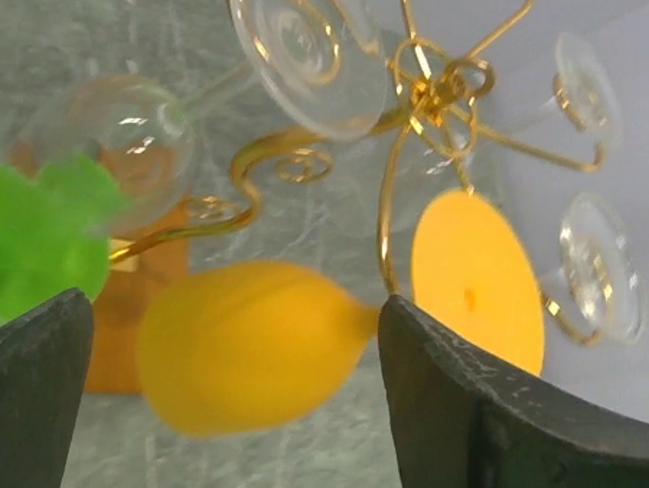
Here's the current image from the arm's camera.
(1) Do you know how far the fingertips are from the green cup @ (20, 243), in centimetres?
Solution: 19.9
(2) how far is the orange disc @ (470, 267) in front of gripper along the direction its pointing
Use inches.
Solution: 1.6
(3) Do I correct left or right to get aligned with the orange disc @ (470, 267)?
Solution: right
